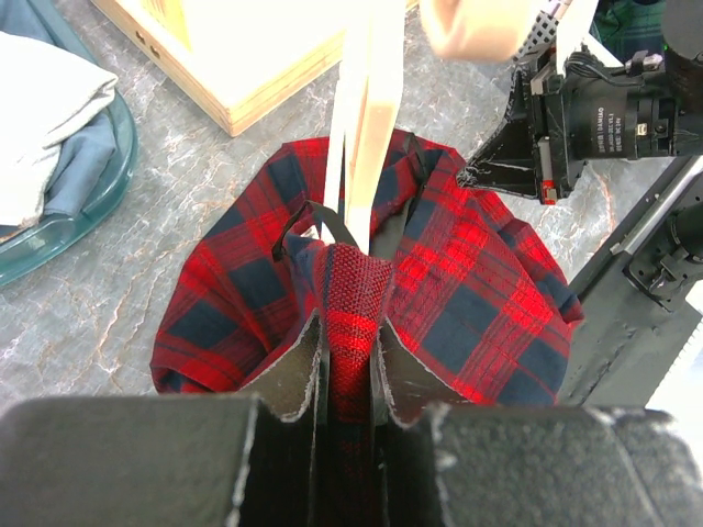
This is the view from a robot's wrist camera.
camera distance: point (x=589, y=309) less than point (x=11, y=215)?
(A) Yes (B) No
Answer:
B
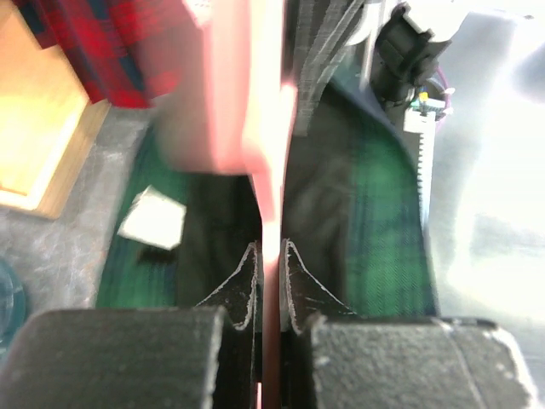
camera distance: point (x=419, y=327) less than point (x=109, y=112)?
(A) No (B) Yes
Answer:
B
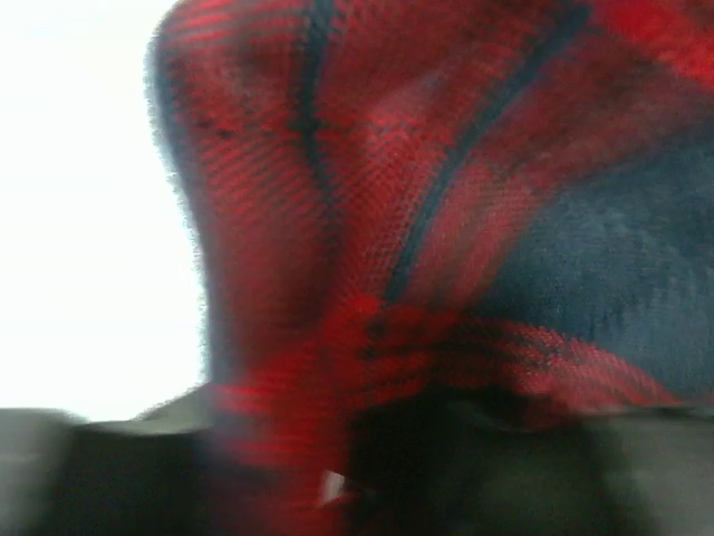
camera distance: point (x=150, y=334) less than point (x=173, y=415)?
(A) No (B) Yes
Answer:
A
